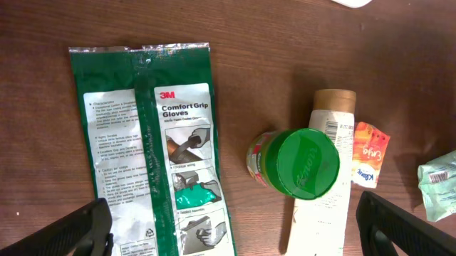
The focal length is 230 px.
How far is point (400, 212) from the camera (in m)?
0.076
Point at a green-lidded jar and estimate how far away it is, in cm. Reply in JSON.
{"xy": [293, 162], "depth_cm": 20.7}
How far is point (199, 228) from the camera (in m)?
0.246
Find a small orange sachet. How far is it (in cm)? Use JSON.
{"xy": [371, 141], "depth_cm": 30.2}
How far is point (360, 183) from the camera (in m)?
0.295
